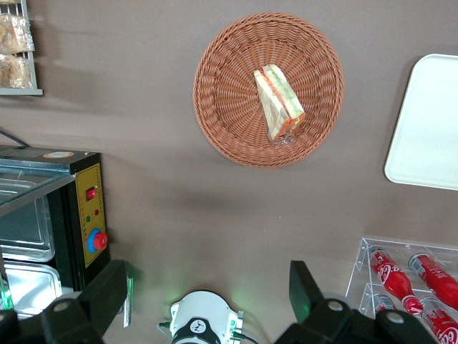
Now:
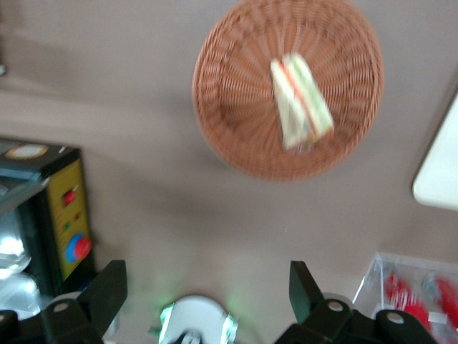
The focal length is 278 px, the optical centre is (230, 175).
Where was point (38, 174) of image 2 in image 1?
[68, 167]
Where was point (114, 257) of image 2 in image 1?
[127, 254]
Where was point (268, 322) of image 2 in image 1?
[271, 313]
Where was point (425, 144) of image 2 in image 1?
[389, 132]
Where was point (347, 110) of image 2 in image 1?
[319, 107]
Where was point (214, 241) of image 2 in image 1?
[216, 233]
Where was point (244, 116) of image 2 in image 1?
[236, 117]
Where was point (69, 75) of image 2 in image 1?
[93, 93]
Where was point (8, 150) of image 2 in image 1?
[44, 153]
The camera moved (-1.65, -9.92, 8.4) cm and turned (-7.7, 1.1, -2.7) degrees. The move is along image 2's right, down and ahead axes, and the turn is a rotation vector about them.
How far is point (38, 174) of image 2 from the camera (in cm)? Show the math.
Same point in image 1: (68, 167)
Lens distortion: small
Without the rotation = (68, 167) rotated by (7.7, -1.1, 2.7) degrees = (60, 121)
Shift in y = 121 - 174 = -53 px
Pixels from centre = 121 - 175 = -54 px
Depth = (focal length × move down - pixels from centre × move ahead) / shift = (278 × (-9.92) - (-54) × 8.4) / (-53) = (-2757.76 - (-453.6)) / (-53) = -2304.16 / (-53) = 43.5 cm
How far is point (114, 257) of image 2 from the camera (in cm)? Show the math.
Same point in image 1: (127, 254)
Lens distortion: small
Without the rotation = (127, 254) rotated by (7.7, -1.1, 2.7) degrees = (121, 210)
Shift in y = 210 - 257 = -47 px
Pixels from centre = 210 - 175 = 35 px
Depth = (focal length × move down - pixels from centre × move ahead) / shift = (278 × (-9.92) - 35 × 8.4) / (-47) = (-2757.76 - 294) / (-47) = -3051.76 / (-47) = 64.9 cm
